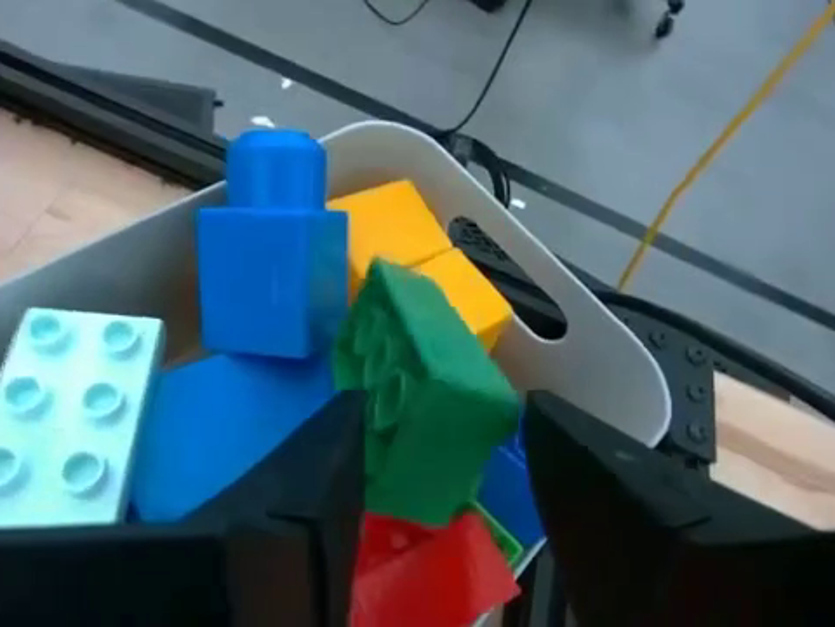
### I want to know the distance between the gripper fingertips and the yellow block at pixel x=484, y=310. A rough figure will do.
3 inches

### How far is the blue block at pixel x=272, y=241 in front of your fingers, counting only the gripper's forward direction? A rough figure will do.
2 inches

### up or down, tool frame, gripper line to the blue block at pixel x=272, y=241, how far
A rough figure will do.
1 inch up

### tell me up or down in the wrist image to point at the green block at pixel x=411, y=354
up

